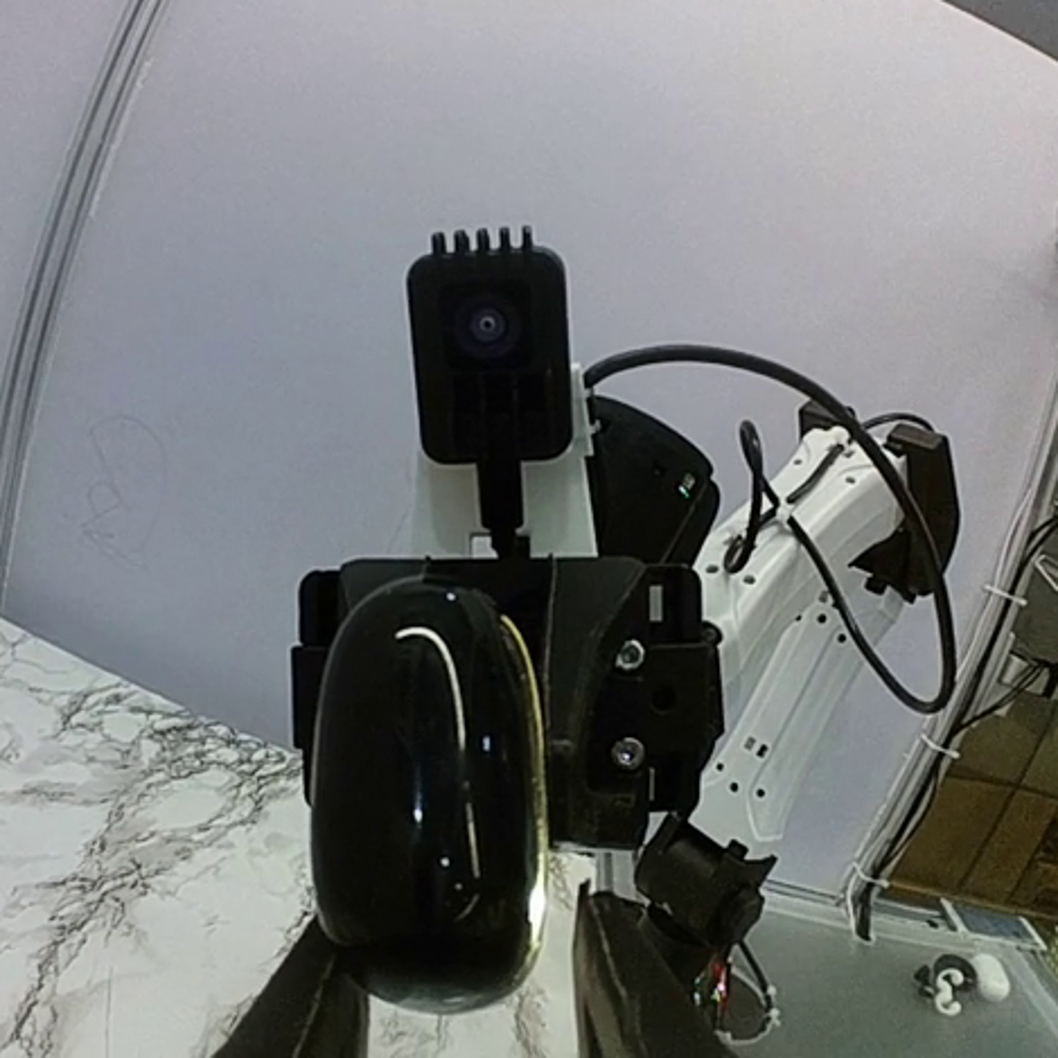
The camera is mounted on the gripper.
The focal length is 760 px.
the marble distance from lens: 42 centimeters
the black pod at (429, 770) / the marble at (37, 860) distance: 48 centimeters
